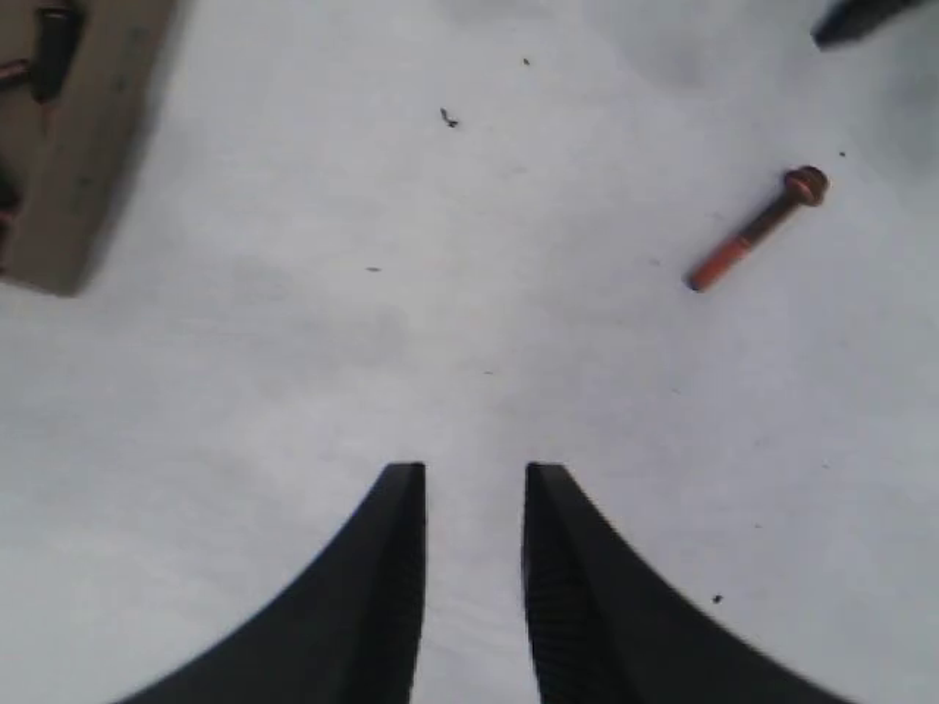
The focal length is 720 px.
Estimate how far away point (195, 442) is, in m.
0.313
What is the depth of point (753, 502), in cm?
32.2
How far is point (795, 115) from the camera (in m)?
0.351
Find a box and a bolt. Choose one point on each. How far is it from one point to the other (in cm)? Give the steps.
Box: pixel (82, 176), depth: about 30.6 cm
Bolt: pixel (756, 229), depth: about 33.7 cm
Difference in the image plane: about 29.5 cm
Depth difference = 33.7 - 30.6 = 3.1 cm
Total distance = sqrt(difference in the image plane^2 + depth difference^2) = sqrt(29.5^2 + 3.1^2) = 29.7 cm
